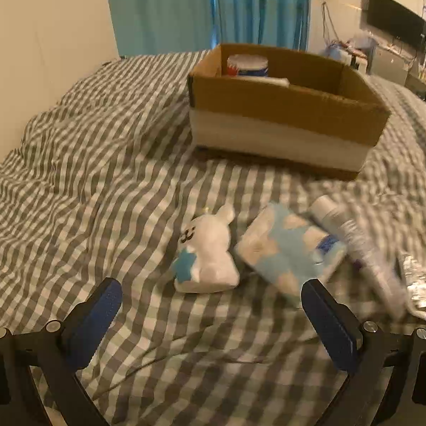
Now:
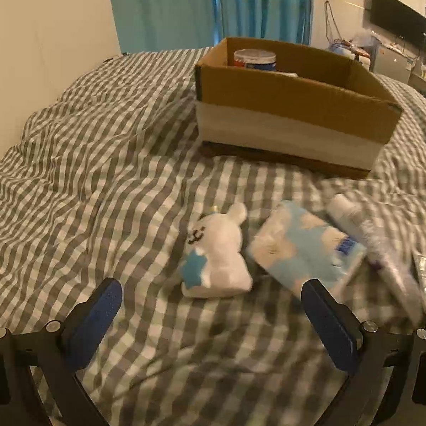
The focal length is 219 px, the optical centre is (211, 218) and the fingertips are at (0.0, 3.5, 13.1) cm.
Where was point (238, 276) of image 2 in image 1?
[226, 272]
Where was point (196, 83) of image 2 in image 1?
[189, 92]
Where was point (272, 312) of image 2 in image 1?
[258, 306]
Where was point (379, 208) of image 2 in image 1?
[365, 209]
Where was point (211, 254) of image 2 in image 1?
[200, 252]
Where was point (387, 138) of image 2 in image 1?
[375, 141]
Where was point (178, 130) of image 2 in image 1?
[173, 135]
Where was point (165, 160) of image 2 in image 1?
[161, 164]
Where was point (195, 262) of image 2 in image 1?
[186, 260]
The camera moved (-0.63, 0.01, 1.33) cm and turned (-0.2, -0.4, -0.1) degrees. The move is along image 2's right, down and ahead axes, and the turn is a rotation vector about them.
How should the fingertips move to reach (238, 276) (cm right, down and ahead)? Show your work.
In image 1: (226, 272)
Lens distortion: small
With the camera's turn undone = (226, 272) rotated by (0.2, 0.4, 0.1) degrees = (227, 271)
Parallax in x = 227 - 238 = -11 px
Pixels from centre = 227 - 211 = 16 px
Depth = (focal length · move right - pixels from centre · move ahead) / parallax = (219 · (-0.63) - 16 · 1.33) / (-11) = (-137.97 - 21.28) / (-11) = -159.25 / (-11) = 14.5 cm
Right of the camera ≈ 1.9 cm
Down from the camera ≈ 4.0 cm
Offset = (right, down, depth) - fingertips = (1.9, 4.0, 14.5) - (0.0, 3.5, 13.1) = (1.9, 0.5, 1.4) cm
Between the fingers? maybe
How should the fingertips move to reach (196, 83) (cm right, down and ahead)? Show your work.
In image 1: (189, 92)
Lens distortion: too large to triangulate
Estimated depth ≈ 17.9 cm
Right of the camera ≈ -1.4 cm
Down from the camera ≈ -12.8 cm
Offset = (right, down, depth) - fingertips = (-1.4, -12.8, 17.9) - (0.0, 3.5, 13.1) = (-1.4, -16.3, 4.8) cm
Between the fingers? no
